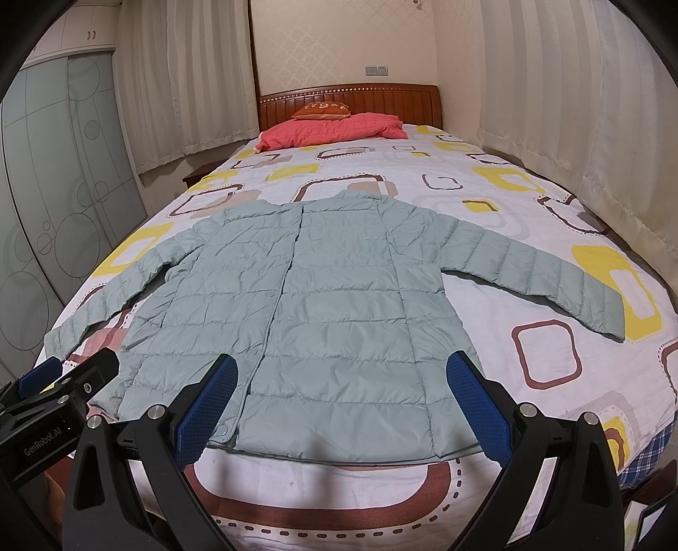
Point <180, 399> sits 7 cm from the camera.
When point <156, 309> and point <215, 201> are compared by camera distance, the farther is point <215, 201>.
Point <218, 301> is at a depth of 28 cm.
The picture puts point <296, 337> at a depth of 24 cm.
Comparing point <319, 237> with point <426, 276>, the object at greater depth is point <319, 237>.
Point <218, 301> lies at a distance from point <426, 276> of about 25 cm.
